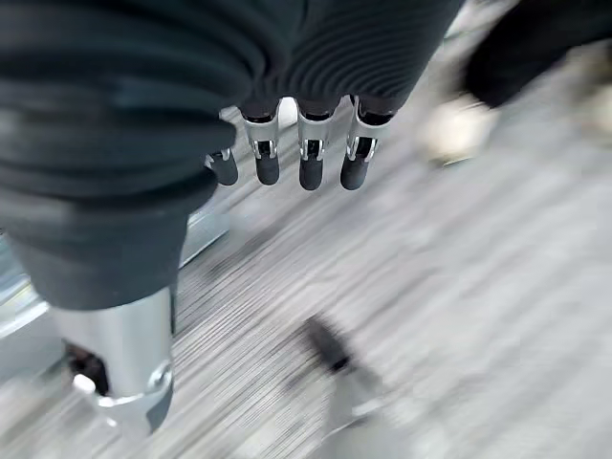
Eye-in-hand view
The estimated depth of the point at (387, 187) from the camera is 67.7 centimeters.
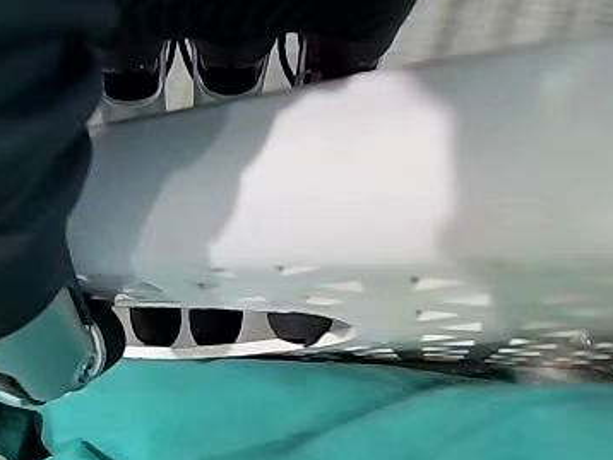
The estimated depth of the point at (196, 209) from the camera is 7.4 centimeters.
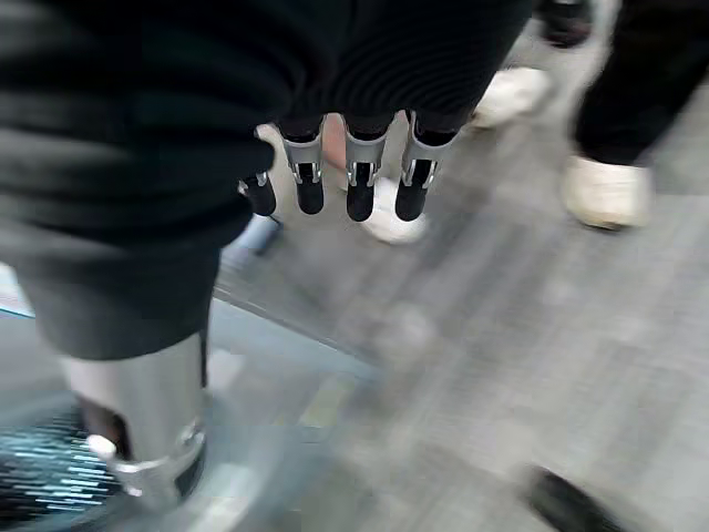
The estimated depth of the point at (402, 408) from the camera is 64.1 centimeters.
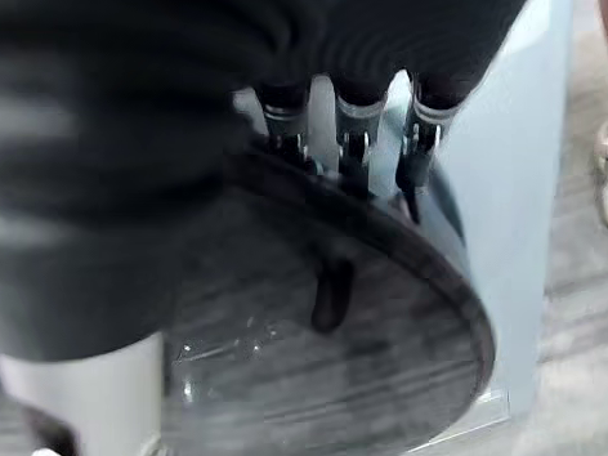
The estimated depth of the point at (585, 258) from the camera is 61.6 centimeters.
